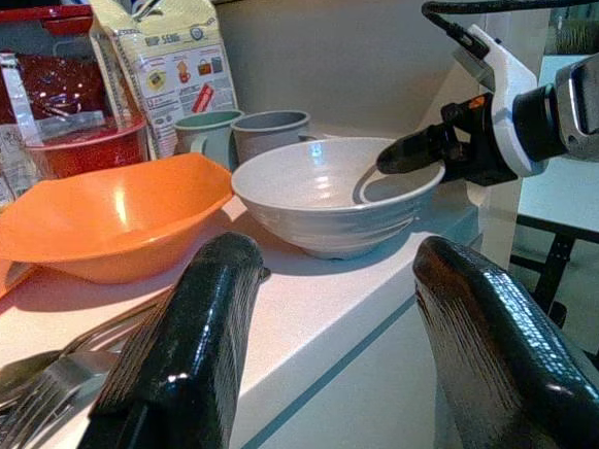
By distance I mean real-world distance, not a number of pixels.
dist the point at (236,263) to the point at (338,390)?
25.8 centimetres.
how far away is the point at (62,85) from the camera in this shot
49.6 centimetres.
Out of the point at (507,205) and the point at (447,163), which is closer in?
The point at (447,163).
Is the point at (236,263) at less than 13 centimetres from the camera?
Yes.
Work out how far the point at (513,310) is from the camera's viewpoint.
6.7 centimetres.
